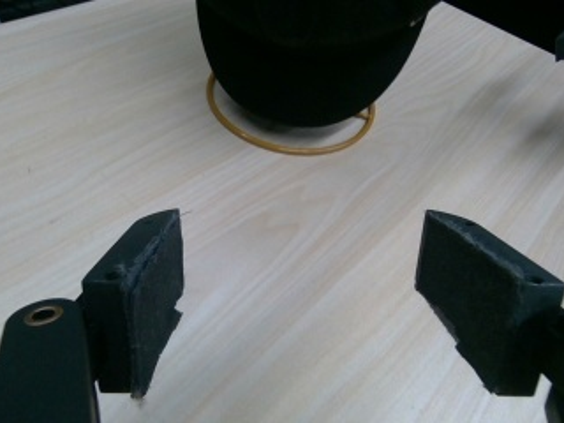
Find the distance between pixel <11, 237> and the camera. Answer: 0.234 meters
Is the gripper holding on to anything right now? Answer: No, nothing is between its jaws.
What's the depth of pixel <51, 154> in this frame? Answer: 0.279 meters
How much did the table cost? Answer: Can't tell from the photo.
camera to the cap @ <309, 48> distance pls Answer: 0.238 meters
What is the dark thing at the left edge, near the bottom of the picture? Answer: One of the gripper's fingers.
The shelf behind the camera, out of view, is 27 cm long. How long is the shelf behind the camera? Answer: The shelf behind the camera is 27 cm long.
